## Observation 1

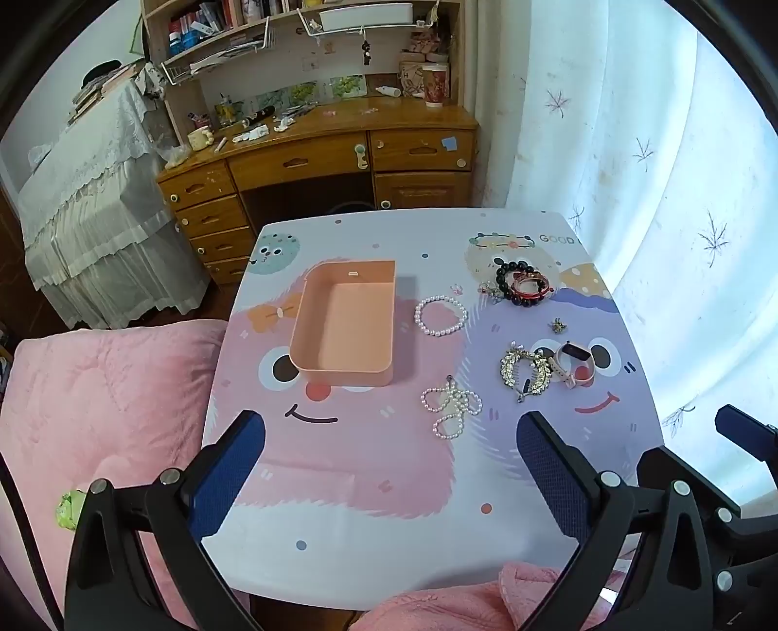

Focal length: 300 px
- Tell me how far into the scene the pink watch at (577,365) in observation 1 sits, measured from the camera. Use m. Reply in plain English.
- Looks like 0.362 metres.
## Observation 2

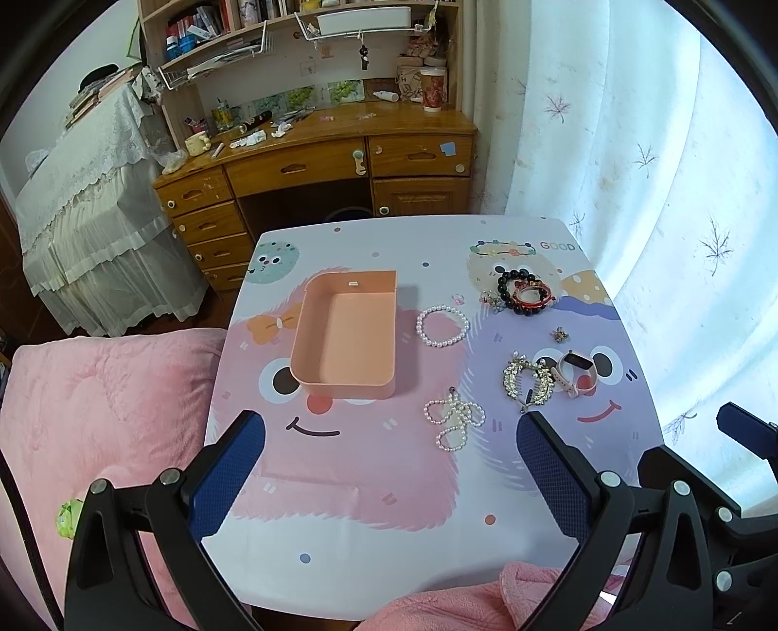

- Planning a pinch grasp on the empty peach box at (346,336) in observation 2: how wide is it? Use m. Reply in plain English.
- It's about 0.136 metres across.
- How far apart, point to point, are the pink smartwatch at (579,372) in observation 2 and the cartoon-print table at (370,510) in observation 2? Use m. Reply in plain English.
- Somewhere around 0.332 metres.
